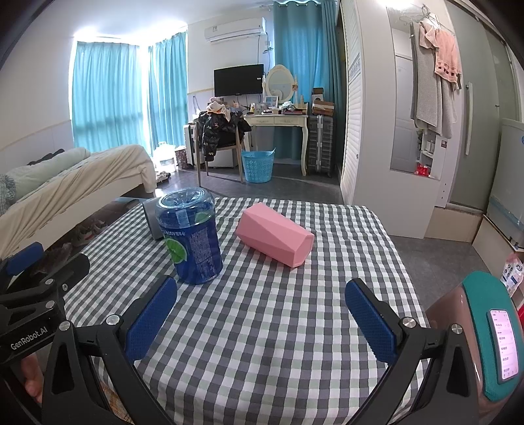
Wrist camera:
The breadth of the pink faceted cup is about 0.058m.
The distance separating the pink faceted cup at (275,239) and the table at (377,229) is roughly 0.220m.
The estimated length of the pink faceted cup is 0.107m.
